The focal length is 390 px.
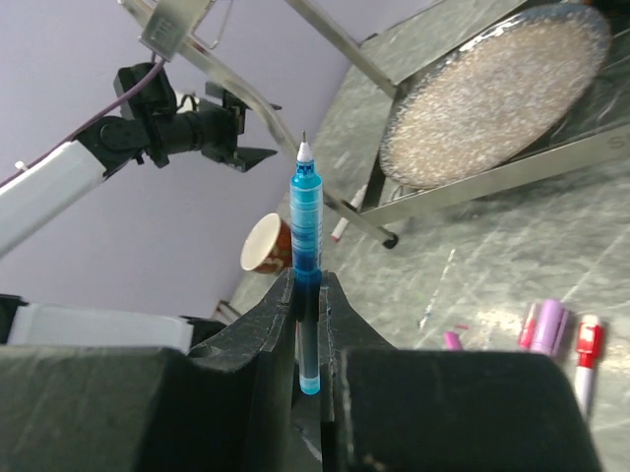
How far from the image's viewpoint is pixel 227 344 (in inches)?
3.11

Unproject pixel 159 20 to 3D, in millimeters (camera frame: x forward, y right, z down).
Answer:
(315, -134, -176)

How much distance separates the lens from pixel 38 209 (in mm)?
433

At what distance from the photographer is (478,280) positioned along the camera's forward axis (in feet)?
1.313

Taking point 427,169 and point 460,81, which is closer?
point 427,169

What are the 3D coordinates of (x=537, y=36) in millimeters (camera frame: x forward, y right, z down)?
(448, 252, -231)

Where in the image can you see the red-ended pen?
(587, 346)

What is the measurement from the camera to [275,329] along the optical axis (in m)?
0.089

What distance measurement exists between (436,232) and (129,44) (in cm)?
66.2

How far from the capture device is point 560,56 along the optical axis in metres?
0.402

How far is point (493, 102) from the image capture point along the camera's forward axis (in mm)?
441

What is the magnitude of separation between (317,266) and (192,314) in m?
0.772

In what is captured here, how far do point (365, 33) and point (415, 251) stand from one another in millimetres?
693

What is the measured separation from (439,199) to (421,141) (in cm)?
12.7

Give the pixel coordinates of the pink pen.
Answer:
(544,324)

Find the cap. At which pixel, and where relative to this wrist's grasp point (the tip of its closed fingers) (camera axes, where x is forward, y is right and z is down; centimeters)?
[453, 340], offset (23.5, 13.6, 8.8)

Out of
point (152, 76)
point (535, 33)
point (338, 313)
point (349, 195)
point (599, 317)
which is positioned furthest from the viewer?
point (349, 195)

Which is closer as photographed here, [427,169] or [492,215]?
[492,215]

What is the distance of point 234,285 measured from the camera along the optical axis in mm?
876

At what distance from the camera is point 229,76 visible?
0.406 m
